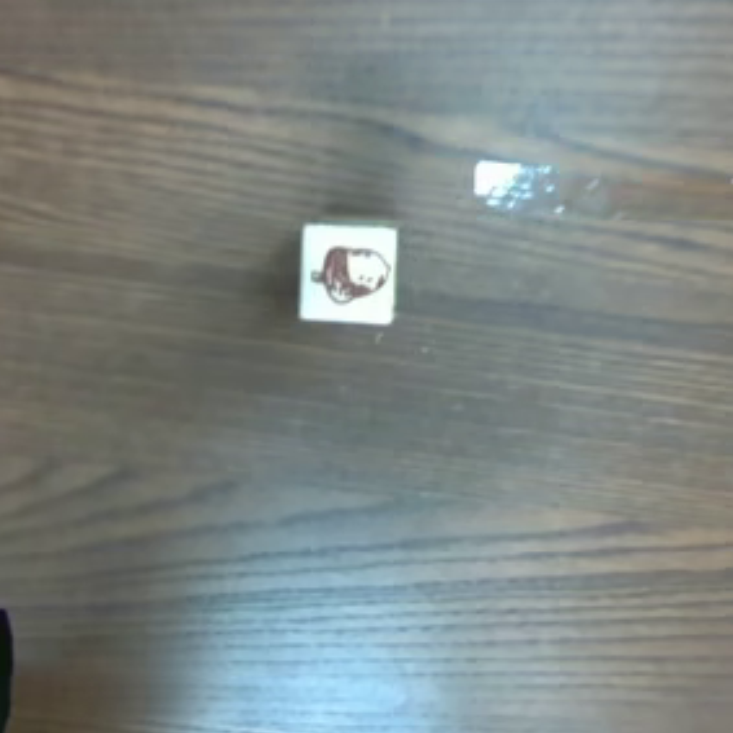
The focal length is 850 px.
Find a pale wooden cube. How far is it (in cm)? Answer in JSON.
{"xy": [350, 249], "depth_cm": 26.4}
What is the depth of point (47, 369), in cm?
36.1
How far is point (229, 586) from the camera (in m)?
0.380
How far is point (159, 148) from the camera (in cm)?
34.6
